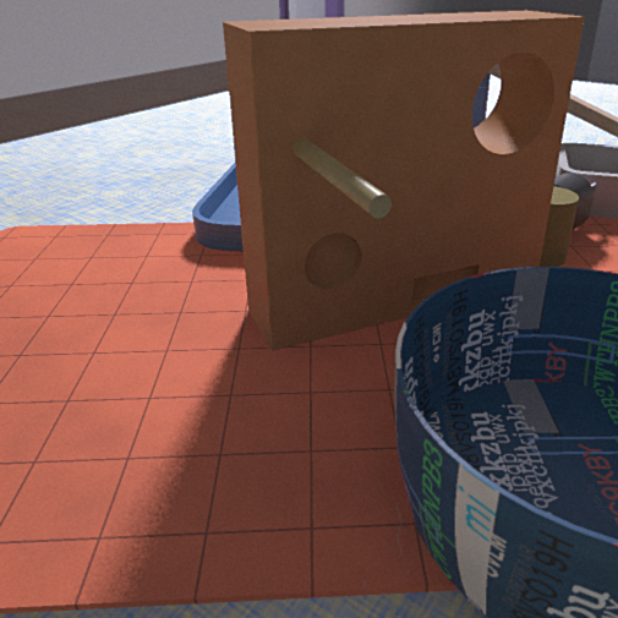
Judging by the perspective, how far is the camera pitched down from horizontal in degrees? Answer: ~32°
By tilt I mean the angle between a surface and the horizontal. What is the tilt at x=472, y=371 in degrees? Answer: ~79°
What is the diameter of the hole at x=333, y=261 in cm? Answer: ~2.6 cm
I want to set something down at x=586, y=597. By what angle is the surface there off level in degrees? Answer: ~86°
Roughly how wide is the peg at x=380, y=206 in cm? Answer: ~0.7 cm
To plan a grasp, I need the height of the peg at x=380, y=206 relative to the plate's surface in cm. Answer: ~6.4 cm
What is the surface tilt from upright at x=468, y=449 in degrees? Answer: ~90°
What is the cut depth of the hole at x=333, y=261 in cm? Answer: ~0.5 cm
